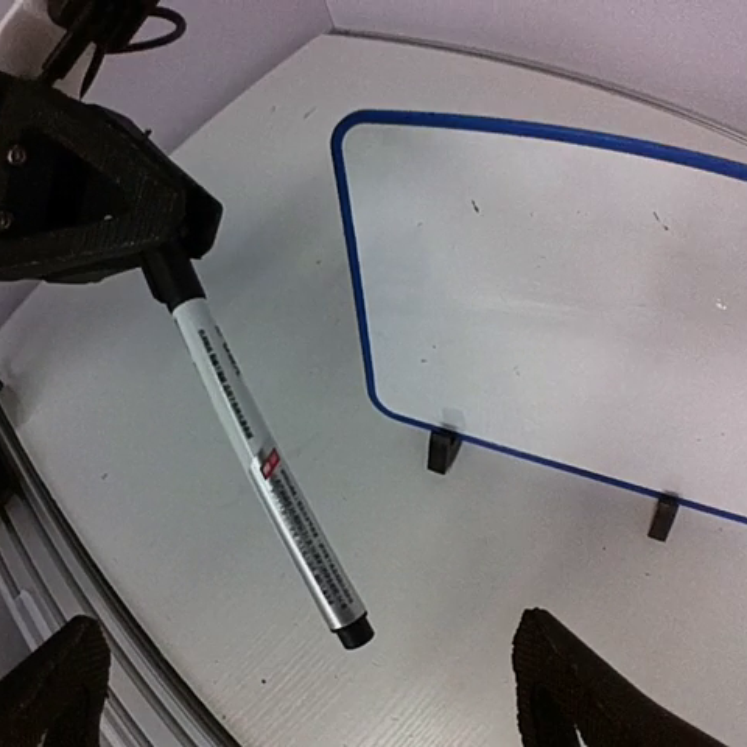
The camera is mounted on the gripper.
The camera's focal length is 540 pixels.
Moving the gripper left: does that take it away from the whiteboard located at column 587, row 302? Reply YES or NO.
YES
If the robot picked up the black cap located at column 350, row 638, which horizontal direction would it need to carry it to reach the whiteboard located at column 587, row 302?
Right
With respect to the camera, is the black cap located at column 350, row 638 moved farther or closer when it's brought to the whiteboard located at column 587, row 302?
Farther
